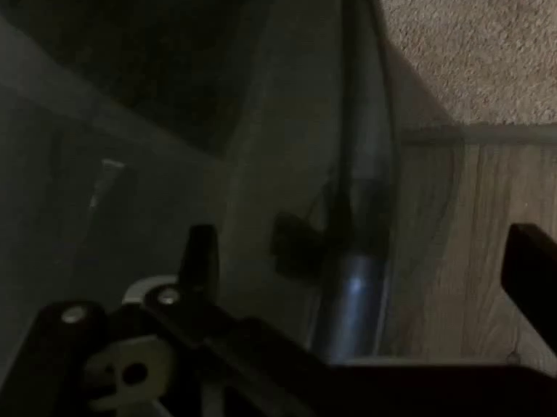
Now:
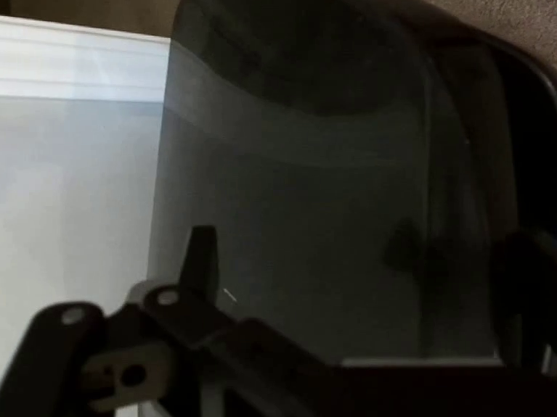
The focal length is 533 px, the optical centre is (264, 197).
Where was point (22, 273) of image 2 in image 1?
out of view
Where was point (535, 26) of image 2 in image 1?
hidden
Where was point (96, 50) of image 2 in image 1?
out of view
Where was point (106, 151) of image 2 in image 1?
out of view
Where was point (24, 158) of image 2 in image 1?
out of view
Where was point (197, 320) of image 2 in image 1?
on the gripper
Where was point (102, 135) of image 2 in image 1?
out of view
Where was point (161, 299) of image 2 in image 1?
on the gripper
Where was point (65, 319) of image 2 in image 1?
on the gripper
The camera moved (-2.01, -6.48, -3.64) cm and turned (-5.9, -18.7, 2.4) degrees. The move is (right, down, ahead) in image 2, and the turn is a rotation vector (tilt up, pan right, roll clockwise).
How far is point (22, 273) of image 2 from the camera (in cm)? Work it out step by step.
Match in image 1: out of view, so can't triangulate
Depth by eye ≈ 44.8 cm
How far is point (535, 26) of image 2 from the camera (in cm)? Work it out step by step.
Match in image 1: hidden, so can't triangulate
Depth by eye ≈ 71.8 cm
